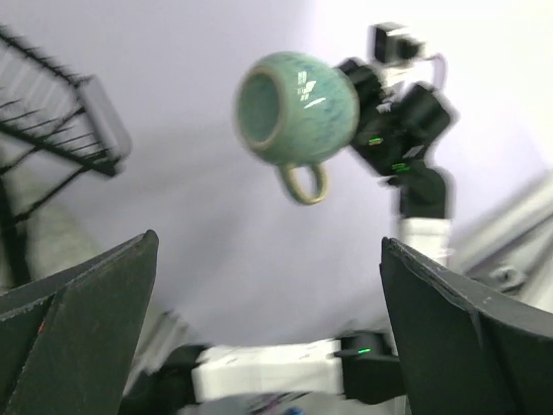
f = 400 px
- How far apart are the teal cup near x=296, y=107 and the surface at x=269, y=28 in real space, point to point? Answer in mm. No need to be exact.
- 493 millimetres
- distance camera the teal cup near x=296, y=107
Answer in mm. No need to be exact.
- 331 millimetres
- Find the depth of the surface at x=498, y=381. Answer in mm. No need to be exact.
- 67 millimetres
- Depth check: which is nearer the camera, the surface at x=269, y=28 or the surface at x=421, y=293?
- the surface at x=421, y=293
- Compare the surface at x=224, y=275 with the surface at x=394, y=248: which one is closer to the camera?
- the surface at x=394, y=248
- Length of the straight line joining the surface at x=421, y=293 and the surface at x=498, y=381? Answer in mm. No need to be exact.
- 37 millimetres
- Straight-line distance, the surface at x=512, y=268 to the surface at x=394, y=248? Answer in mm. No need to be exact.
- 789 millimetres
